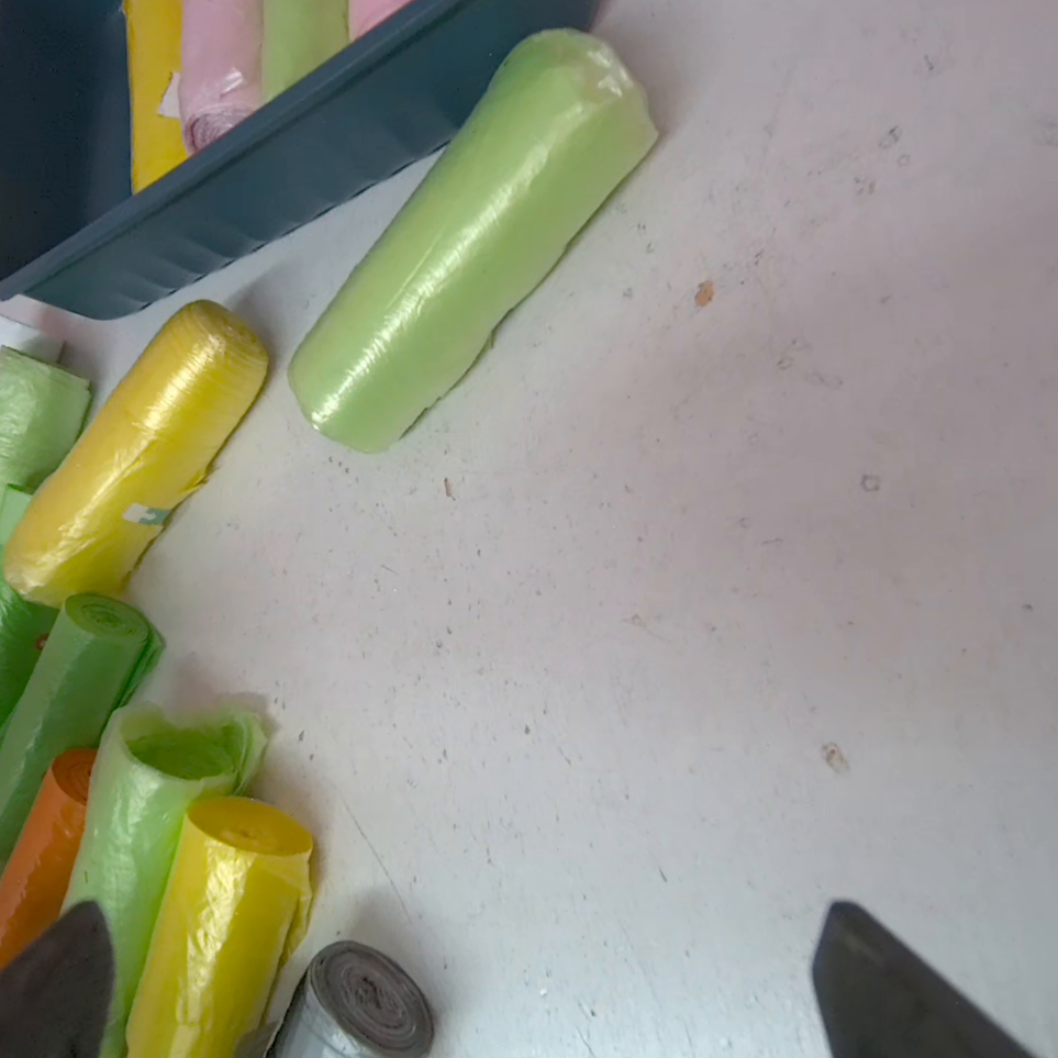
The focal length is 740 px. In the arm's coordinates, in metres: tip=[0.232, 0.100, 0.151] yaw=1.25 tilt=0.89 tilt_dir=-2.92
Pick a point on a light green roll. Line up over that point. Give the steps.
Light green roll: at (98, 658)
Spot straight below the gripper: (732, 833)
Gap right in the image ~ -0.274 m
Gap up in the image ~ 0.057 m
Image right, in the arm's axes = (cos(yaw), sin(yaw)) = (cos(1.25), sin(1.25)) = (0.315, 0.949)
Image up, in the arm's axes = (-sin(yaw), cos(yaw)) = (-0.949, 0.315)
Move = gap right * image right + gap up * image up = -0.274 * (0.315, 0.949) + 0.057 * (-0.949, 0.315) = (-0.140, -0.242) m
Target = tip + move = (0.232, 0.100) + (-0.140, -0.242) = (0.092, -0.142) m
Distance to move = sqrt((-0.140)**2 + (-0.242)**2) = 0.280 m
Already lined up (within 0.02 m)? 0.280 >= 0.02, so no
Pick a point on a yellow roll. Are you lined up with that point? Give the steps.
Yellow roll: at (157, 434)
Spot straight below the gripper: (732, 833)
Gap right in the image ~ -0.228 m
Gap up in the image ~ 0.147 m
Image right, in the arm's axes = (cos(yaw), sin(yaw)) = (cos(1.25), sin(1.25)) = (0.315, 0.949)
Image up, in the arm's axes = (-sin(yaw), cos(yaw)) = (-0.949, 0.315)
Move = gap right * image right + gap up * image up = -0.228 * (0.315, 0.949) + 0.147 * (-0.949, 0.315) = (-0.211, -0.170) m
Target = tip + move = (0.232, 0.100) + (-0.211, -0.170) = (0.021, -0.070) m
Distance to move = sqrt((-0.211)**2 + (-0.170)**2) = 0.271 m
Lined up (within 0.02 m)? 0.271 >= 0.02, so no
